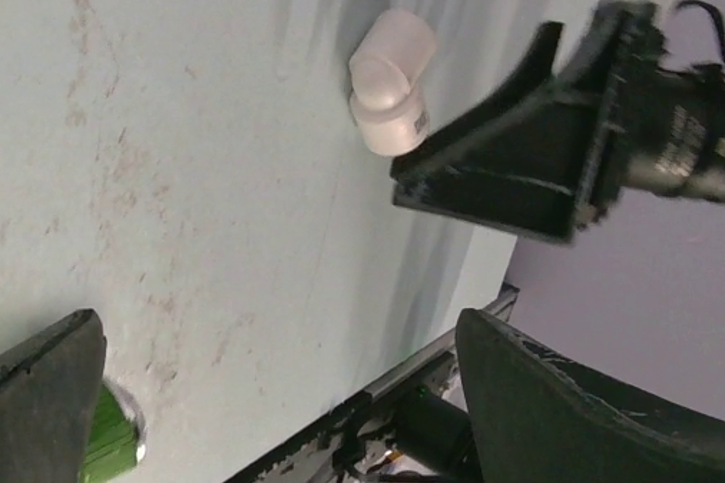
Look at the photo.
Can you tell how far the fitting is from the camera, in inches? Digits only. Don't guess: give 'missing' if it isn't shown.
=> 12.2
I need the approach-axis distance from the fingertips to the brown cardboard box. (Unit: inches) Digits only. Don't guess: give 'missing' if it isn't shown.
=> missing
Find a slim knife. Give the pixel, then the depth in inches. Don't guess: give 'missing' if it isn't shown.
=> missing
